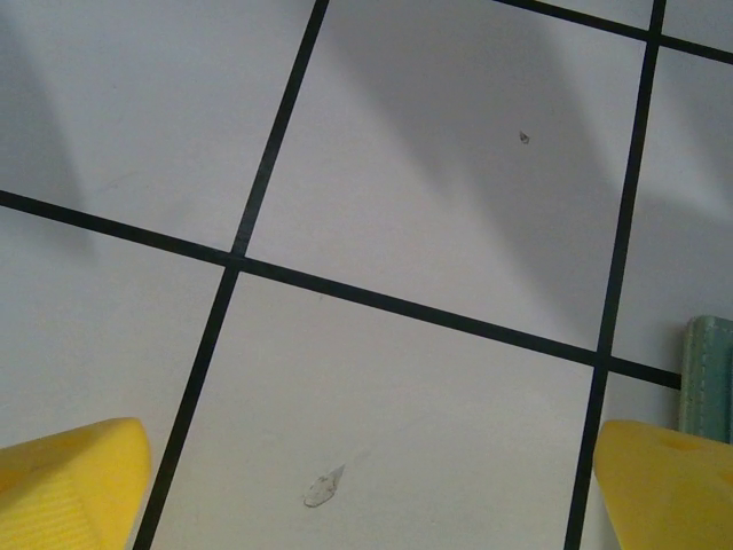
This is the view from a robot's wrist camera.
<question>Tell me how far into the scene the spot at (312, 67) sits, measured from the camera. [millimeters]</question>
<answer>~130 mm</answer>
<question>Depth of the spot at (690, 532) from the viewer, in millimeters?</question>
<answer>~68 mm</answer>
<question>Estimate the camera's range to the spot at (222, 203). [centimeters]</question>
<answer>~12.1 cm</answer>
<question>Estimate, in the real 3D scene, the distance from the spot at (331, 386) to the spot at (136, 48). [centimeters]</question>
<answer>~11.0 cm</answer>
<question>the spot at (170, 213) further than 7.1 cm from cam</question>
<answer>yes</answer>
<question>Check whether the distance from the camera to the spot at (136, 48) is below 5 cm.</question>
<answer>no</answer>
